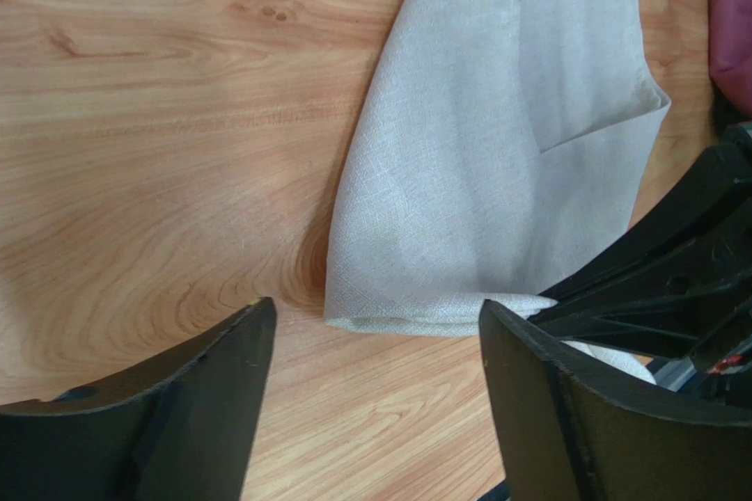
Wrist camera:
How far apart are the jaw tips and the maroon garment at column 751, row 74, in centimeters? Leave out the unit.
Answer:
44.4
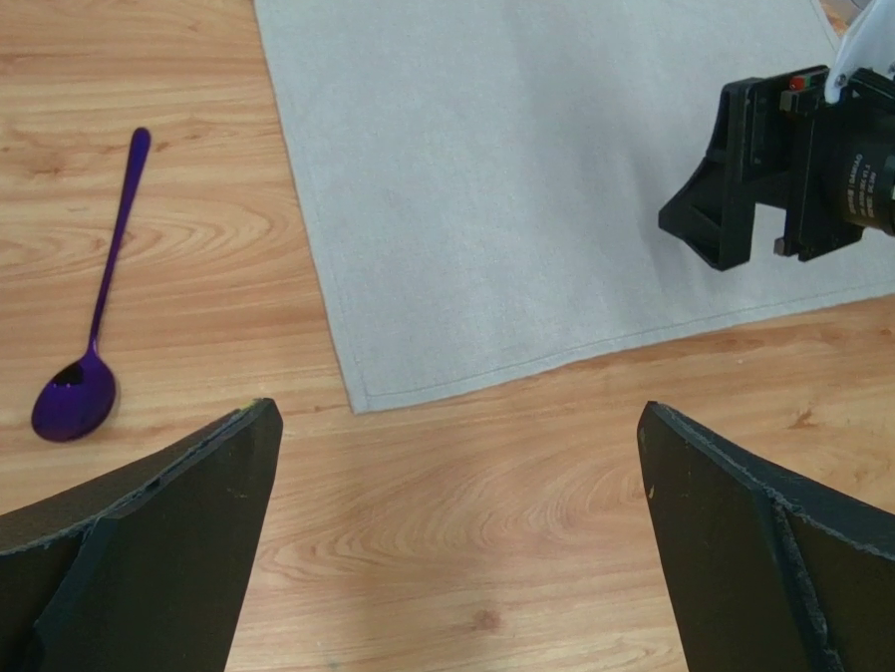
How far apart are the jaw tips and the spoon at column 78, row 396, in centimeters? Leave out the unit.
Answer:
28.8
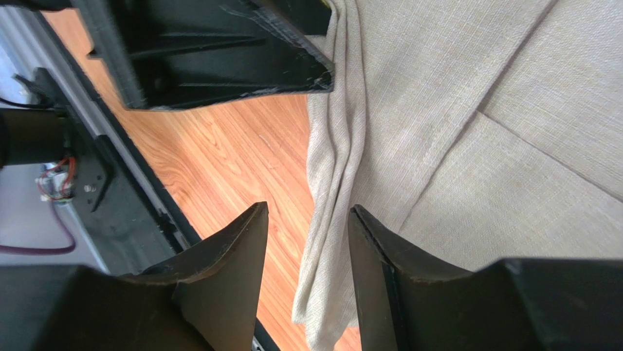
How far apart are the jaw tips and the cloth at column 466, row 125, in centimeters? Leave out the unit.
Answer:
9.7
